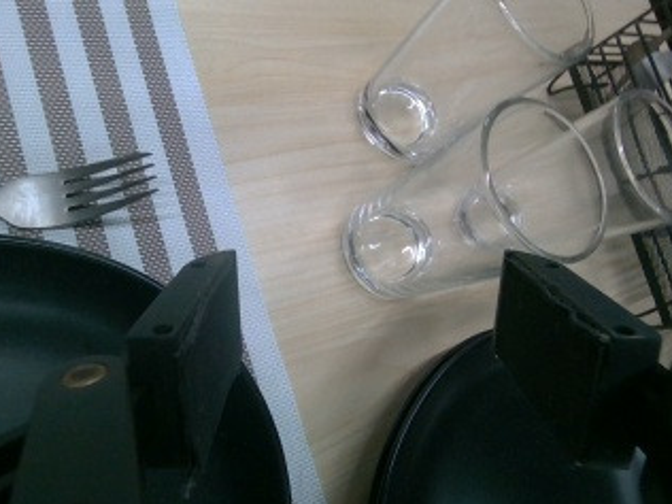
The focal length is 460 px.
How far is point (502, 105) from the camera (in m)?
0.16
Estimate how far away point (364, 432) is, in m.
0.23
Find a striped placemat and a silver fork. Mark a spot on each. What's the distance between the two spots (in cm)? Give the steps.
Striped placemat: at (26, 88), depth ≈ 19.7 cm
Silver fork: at (45, 200), depth ≈ 18.9 cm
Difference in the image plane ≈ 5.1 cm
Depth difference = 19.7 - 18.9 = 0.8 cm
Total distance = √(difference in the image plane² + depth difference²) = √(5.1² + 0.8²) = 5.2 cm
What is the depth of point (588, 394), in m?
0.07
